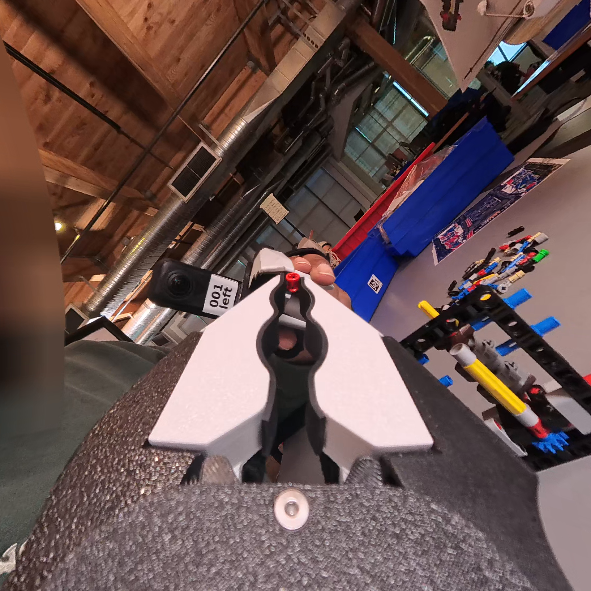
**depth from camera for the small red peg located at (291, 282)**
13.5 cm

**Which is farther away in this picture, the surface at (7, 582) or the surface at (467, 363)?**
the surface at (467, 363)

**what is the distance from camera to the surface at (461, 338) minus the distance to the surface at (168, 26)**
-273.7 cm

